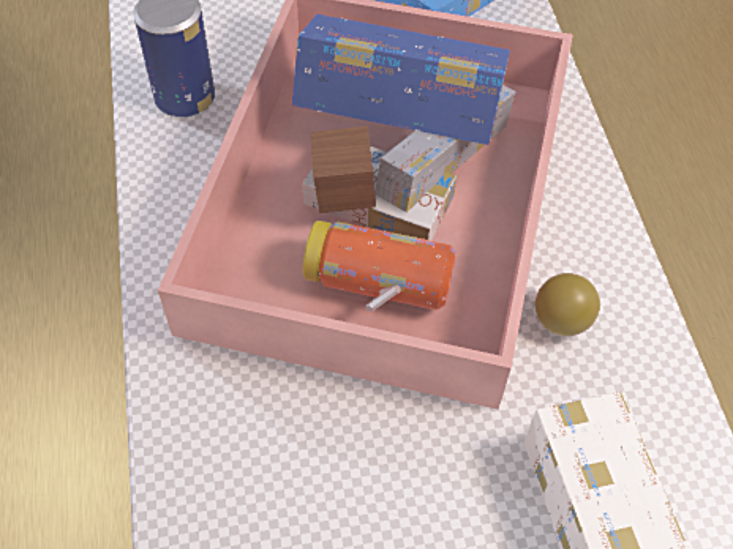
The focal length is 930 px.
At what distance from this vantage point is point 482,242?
0.903 m

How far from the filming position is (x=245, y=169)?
93.8 cm

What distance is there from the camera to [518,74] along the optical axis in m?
1.012

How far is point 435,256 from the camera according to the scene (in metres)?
0.818

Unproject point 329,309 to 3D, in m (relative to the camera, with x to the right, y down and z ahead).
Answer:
(-0.034, 0.033, 0.857)

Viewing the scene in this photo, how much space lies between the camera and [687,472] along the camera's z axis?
77.6 centimetres

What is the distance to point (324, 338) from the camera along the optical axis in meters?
0.778

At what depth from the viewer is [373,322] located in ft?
2.789

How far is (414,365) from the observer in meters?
0.778

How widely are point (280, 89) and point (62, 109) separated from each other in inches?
42.99

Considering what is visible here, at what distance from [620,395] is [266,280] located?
33.7 cm

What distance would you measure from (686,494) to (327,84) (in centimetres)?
48.3

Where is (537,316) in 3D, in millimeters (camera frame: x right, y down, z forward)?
(153, 37, 833)
